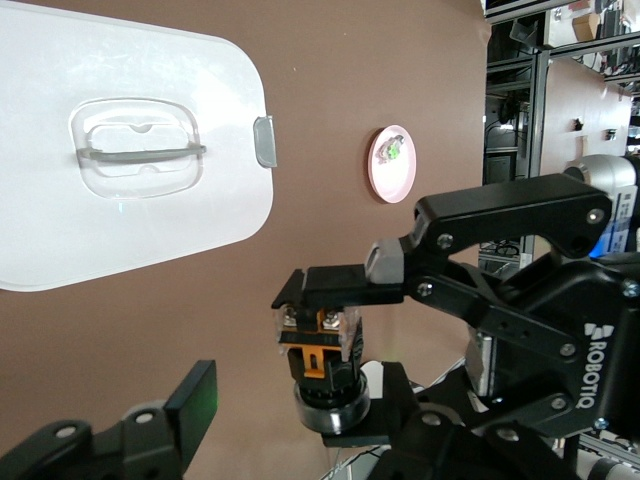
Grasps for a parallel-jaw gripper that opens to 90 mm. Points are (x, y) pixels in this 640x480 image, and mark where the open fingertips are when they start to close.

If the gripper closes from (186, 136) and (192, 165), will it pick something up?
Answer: Yes

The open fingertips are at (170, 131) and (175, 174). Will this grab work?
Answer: Yes

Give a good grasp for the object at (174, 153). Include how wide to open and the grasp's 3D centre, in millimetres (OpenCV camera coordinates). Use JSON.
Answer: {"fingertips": [[168, 139], [173, 167]], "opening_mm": 29, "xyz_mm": [-159, -95, 404]}

